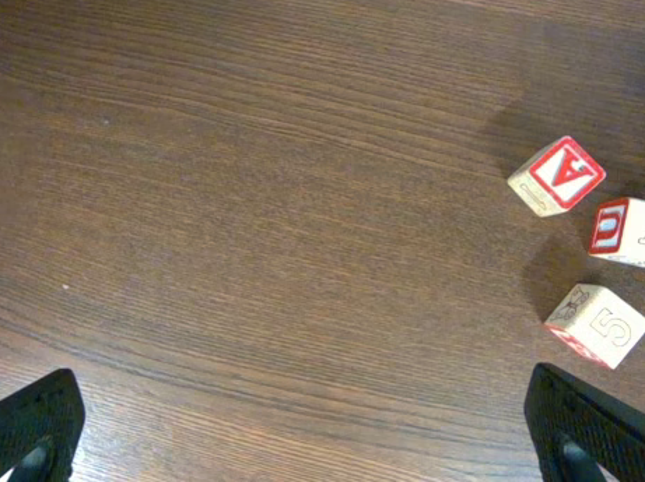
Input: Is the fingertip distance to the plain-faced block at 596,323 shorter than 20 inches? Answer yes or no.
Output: Yes
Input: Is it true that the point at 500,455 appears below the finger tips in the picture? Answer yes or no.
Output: Yes
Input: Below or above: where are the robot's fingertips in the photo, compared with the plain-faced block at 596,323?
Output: Below
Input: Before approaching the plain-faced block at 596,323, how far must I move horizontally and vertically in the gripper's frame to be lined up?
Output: Right: 5.8 inches, down: 2.8 inches
